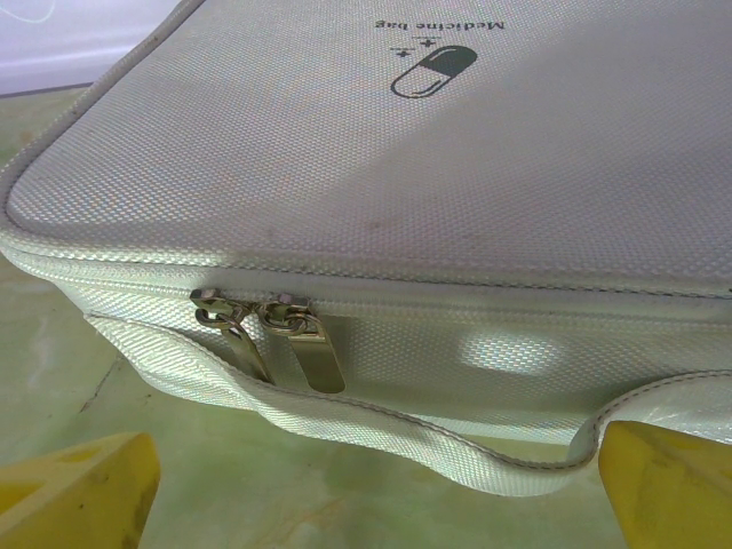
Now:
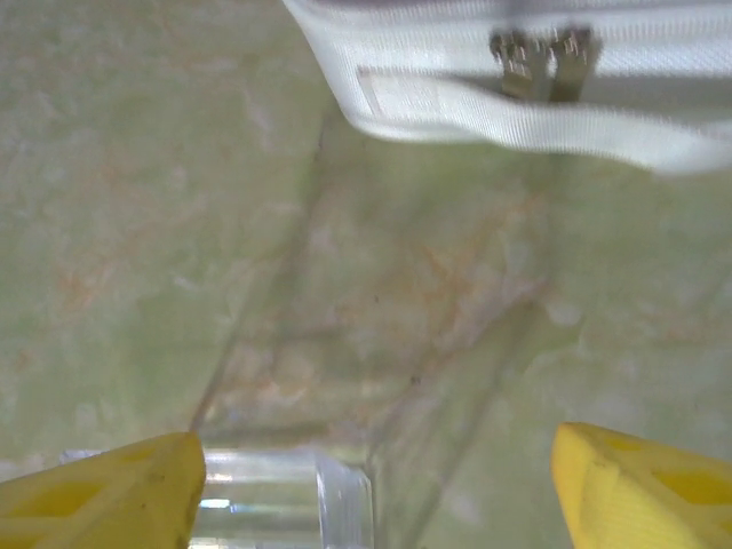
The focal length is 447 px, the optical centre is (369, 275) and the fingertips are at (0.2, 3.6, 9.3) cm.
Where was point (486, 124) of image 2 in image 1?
[246, 395]
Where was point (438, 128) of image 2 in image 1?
[211, 391]
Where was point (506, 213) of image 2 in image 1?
[294, 522]
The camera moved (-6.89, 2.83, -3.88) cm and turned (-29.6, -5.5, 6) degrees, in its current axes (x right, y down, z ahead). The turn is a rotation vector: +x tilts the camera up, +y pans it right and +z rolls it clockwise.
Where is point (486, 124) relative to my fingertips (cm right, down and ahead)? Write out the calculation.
Same point in image 1: (246, 395)
Lens distortion: small
With the camera's turn undone = (246, 395) rotated by (29.6, 5.5, -6) degrees = (293, 169)
Disparity in x = 293 - 486 = -193 px
Pixels from centre = 293 - 369 = -76 px
Depth = (focal length × move right - pixels from centre × move ahead) / disparity = (447 × (-6.89) - (-76) × (-3.88)) / (-193) = (-3079.83 - 294.88) / (-193) = -3374.71 / (-193) = 17.5 cm
Right of the camera = (x - centre x) × depth / focal length = (486 - 369) × 17.5 / 447 = 4.6 cm
Down from the camera = (y - centre y) × depth / focal length = (124 - 275) × 17.5 / 447 = -5.9 cm
Offset = (right, down, depth) - fingertips = (4.6, -5.9, 17.5) - (0.2, 3.6, 9.3) = (4.4, -9.5, 8.2) cm
Is that point where the fingertips would close? no
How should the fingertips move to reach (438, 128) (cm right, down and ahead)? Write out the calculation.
Same point in image 1: (211, 391)
Lens distortion: small
With the camera's turn undone = (211, 391) rotated by (29.6, 5.5, -6) degrees = (260, 169)
Disparity in x = 260 - 438 = -178 px
Pixels from centre = 260 - 369 = -109 px
Depth = (focal length × move right - pixels from centre × move ahead) / disparity = (447 × (-6.89) - (-109) × (-3.88)) / (-178) = (-3079.83 - 422.92) / (-178) = -3502.75 / (-178) = 19.7 cm
Right of the camera = (x - centre x) × depth / focal length = (438 - 369) × 19.7 / 447 = 3.0 cm
Down from the camera = (y - centre y) × depth / focal length = (128 - 275) × 19.7 / 447 = -6.5 cm
Offset = (right, down, depth) - fingertips = (3.0, -6.5, 19.7) - (0.2, 3.6, 9.3) = (2.8, -10.1, 10.4) cm
Is that point where the fingertips would close? no
